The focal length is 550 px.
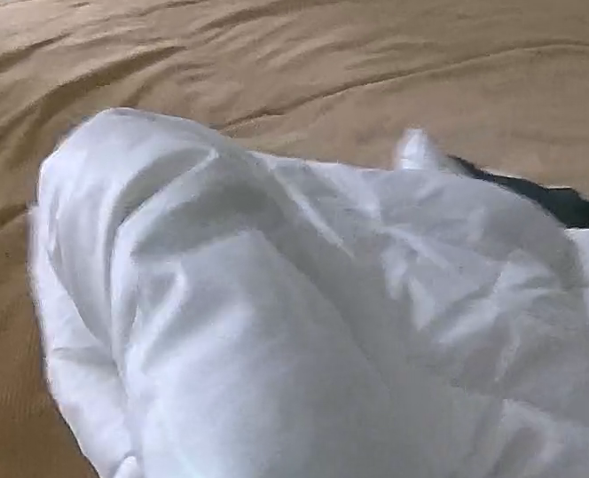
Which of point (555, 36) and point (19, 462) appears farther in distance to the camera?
point (555, 36)

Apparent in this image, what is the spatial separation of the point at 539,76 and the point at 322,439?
0.639m

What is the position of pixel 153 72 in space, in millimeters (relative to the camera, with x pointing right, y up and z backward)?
(-130, 162, -491)

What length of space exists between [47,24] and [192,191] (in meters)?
0.580

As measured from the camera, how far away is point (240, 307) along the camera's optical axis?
95 mm

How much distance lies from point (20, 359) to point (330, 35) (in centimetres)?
46.4

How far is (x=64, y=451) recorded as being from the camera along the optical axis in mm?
240

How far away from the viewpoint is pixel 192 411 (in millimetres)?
82

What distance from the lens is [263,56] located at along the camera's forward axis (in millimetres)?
530

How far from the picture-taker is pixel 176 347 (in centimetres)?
9.3

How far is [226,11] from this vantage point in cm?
60.6

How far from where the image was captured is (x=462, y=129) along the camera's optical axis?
0.475 meters

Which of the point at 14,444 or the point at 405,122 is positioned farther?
the point at 405,122

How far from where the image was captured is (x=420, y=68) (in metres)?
0.553

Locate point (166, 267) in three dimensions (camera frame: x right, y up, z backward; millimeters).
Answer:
(-25, -5, -106)

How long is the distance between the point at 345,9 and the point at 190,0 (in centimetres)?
18.6

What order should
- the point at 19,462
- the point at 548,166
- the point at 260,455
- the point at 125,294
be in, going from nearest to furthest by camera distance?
1. the point at 260,455
2. the point at 125,294
3. the point at 19,462
4. the point at 548,166

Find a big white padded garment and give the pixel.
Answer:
[324,366]
